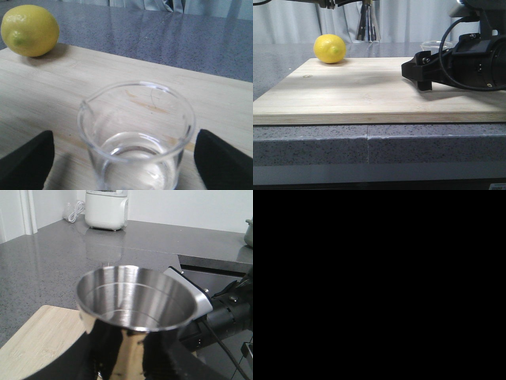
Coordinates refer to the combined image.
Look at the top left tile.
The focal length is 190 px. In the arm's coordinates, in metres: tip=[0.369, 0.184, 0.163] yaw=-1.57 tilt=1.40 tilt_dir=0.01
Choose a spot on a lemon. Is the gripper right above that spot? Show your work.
Lemon: pixel (29, 30)
Going straight down, the gripper lands at: (131, 163)
Error right in the picture ≈ -0.112 m
Error up in the picture ≈ 0.155 m
Picture right, in the arm's axes = (cos(yaw), sin(yaw)) = (cos(-1.57), sin(-1.57)) = (0.001, -1.000)
Picture up, in the arm's axes = (-sin(yaw), cos(yaw)) = (1.000, 0.001)
Move = error right × picture right + error up × picture up = -0.112 × (0.001, -1.000) + 0.155 × (1.000, 0.001) = (0.155, 0.112) m
Target = tip + move = (0.369, 0.184) + (0.155, 0.112) = (0.524, 0.296) m
Distance to move = √(0.155² + 0.112²) = 0.191 m
Lined up (within 0.02 m)? 0.191 ≥ 0.02, so no
